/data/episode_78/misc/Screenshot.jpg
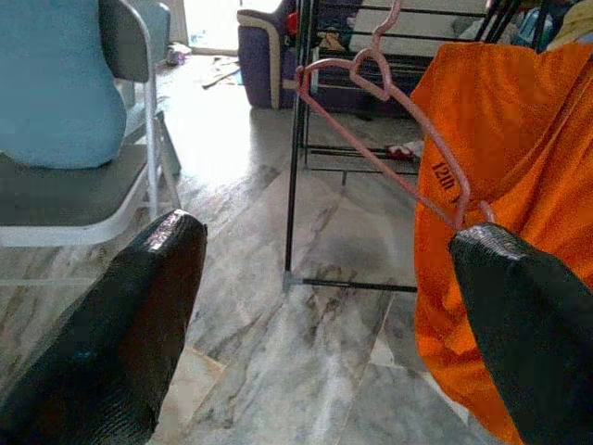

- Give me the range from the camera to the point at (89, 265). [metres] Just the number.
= 1.051
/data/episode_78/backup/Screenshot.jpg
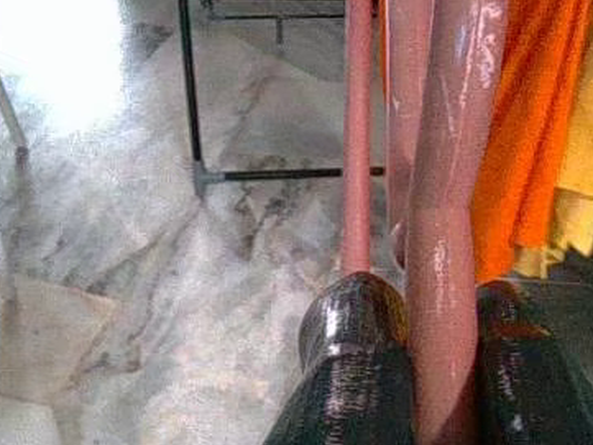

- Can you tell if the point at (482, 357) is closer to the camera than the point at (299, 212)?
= yep
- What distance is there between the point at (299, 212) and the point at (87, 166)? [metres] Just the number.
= 0.398
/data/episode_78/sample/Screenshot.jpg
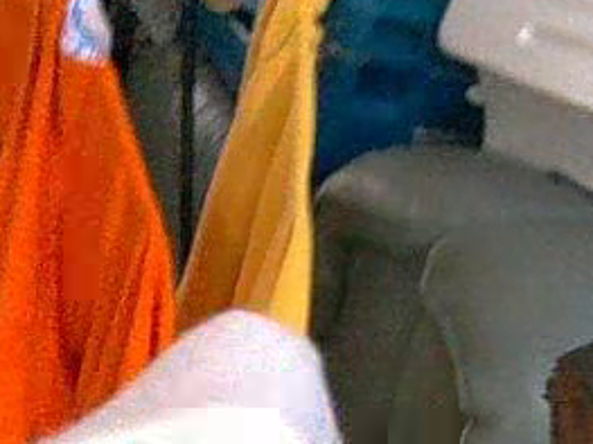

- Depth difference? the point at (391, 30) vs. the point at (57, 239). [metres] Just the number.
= 0.355
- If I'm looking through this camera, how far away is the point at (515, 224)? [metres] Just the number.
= 0.852
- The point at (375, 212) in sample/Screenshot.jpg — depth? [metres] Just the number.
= 0.894
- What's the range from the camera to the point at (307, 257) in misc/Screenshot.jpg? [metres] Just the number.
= 1.129
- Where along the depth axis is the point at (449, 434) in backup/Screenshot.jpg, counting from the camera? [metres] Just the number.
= 0.067
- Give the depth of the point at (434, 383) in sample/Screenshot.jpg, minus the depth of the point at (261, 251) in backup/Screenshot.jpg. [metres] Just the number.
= -0.343
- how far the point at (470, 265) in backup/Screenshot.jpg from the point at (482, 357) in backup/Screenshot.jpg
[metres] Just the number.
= 0.011
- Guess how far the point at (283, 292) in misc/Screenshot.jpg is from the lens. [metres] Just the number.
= 1.026
